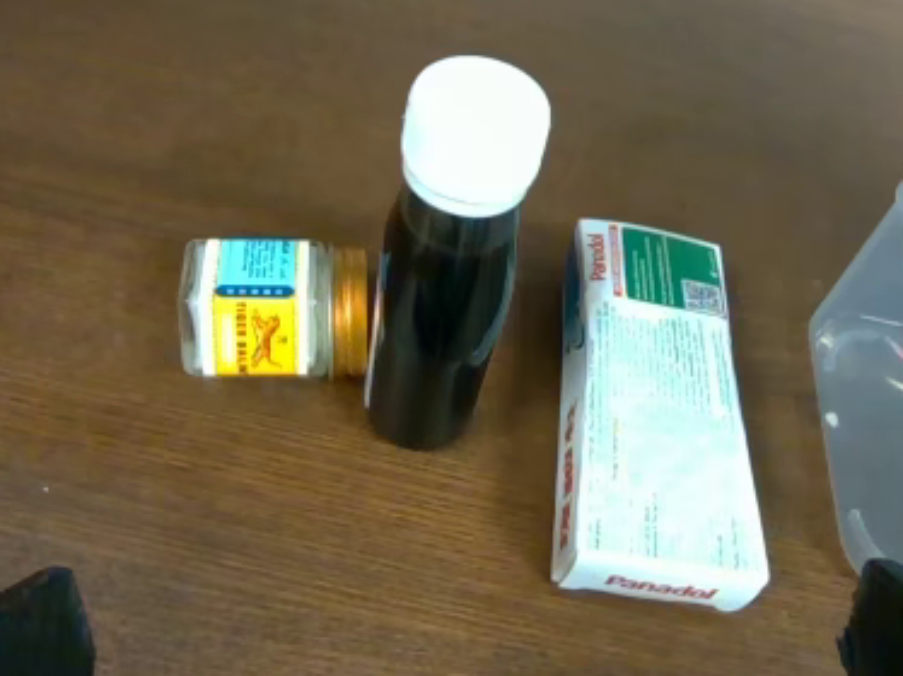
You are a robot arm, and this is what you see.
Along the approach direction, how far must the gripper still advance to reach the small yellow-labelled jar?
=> 12.4 cm
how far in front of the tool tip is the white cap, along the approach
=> 9.2 cm
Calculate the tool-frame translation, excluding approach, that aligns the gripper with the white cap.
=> right by 0.1 cm, up by 4.0 cm
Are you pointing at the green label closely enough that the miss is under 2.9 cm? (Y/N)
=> N
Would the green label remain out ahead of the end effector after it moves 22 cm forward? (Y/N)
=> N
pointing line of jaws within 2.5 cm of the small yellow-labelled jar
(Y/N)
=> N
